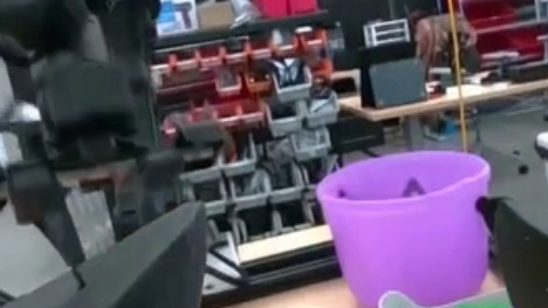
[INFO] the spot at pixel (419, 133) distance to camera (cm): 240.7
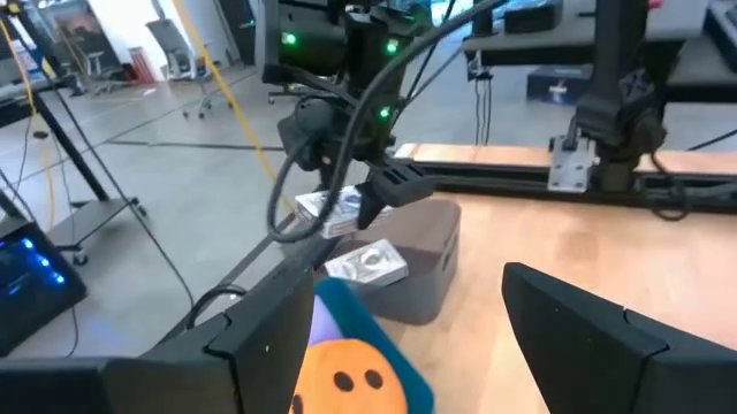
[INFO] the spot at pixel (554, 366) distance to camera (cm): 8.2
